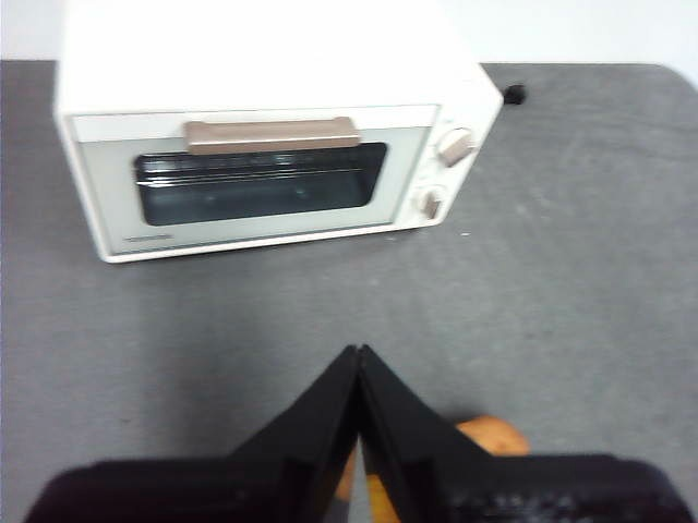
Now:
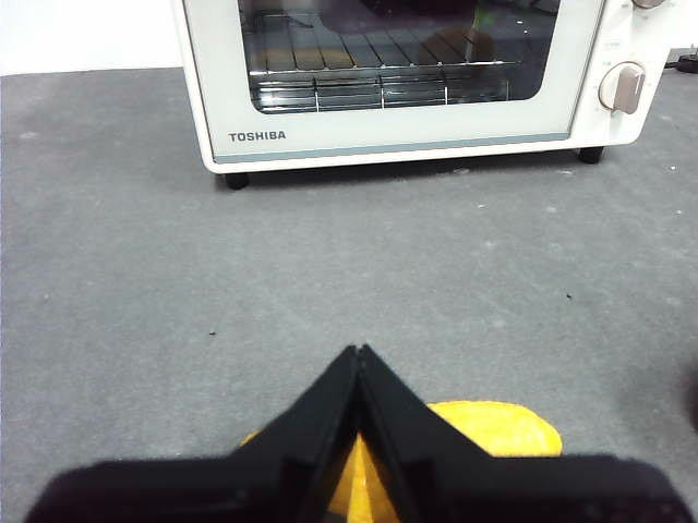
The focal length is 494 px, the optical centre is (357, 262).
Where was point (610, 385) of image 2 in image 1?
hidden
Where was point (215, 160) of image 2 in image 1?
[111, 254]
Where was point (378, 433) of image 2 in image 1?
on the gripper
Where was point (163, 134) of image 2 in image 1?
[46, 181]
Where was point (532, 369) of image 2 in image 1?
hidden
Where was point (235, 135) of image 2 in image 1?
[129, 239]
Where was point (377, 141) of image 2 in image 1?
[247, 234]
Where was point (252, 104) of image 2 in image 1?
[142, 222]
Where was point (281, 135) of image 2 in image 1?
[169, 237]
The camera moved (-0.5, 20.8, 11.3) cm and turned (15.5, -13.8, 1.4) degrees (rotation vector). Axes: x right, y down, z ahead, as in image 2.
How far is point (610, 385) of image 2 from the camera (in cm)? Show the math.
Match in image 1: hidden, so can't triangulate
Depth ≈ 25.9 cm
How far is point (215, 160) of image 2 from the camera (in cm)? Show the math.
Match in image 1: (111, 254)
Lens distortion: small
Corrected for the turn = (111, 254) rotated by (-15.5, 13.8, -1.4) degrees = (243, 390)
Parallax in y = 390 − 160 = 230 px
Pixels from centre = 390 − 262 = 128 px
Depth = (focal length × move down − pixels from centre × move ahead) ÷ parallax = (494 × 20.8 − 128 × 11.3) ÷ 230 = (10275.2 − 1446.4) ÷ 230 = 8828.8 ÷ 230 = 38.4 cm
